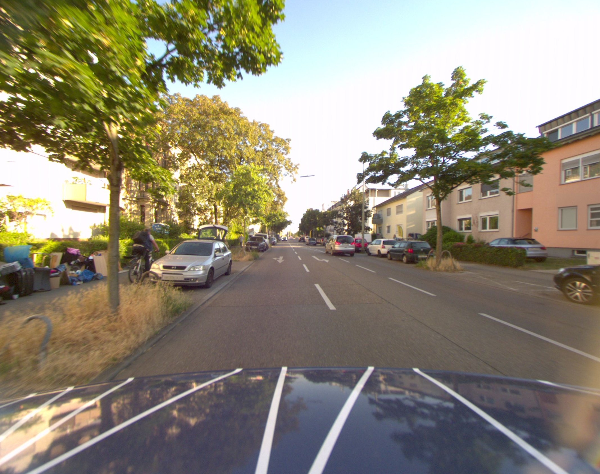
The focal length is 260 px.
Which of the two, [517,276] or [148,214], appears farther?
[148,214]

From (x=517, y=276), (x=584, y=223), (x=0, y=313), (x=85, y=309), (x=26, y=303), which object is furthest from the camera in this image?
(x=584, y=223)

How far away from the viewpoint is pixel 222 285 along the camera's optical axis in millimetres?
8712

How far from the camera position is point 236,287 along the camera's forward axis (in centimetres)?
848

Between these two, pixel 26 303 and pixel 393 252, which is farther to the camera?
pixel 393 252

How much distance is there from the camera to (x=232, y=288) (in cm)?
824

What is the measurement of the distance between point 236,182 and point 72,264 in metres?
10.6

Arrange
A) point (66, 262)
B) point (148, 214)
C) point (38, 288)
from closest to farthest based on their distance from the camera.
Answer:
point (38, 288), point (66, 262), point (148, 214)

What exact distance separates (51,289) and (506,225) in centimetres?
2896

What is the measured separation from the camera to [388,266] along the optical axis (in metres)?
14.5

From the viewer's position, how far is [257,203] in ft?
54.6

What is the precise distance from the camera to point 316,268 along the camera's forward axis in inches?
504

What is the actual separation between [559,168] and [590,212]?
14.7 feet

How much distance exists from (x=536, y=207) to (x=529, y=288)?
603 inches

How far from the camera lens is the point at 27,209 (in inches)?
365

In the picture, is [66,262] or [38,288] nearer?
[38,288]

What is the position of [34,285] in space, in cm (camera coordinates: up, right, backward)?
(-121, -664, -596)

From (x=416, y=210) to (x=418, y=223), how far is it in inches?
80.3

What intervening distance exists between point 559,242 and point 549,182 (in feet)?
13.9

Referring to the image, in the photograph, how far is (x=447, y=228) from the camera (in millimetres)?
27945

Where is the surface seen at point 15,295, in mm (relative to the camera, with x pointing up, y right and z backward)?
(-1333, -6463, -5390)

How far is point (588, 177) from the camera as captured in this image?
17.2 metres

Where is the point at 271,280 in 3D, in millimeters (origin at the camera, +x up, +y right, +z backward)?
(-1661, -1132, -9663)
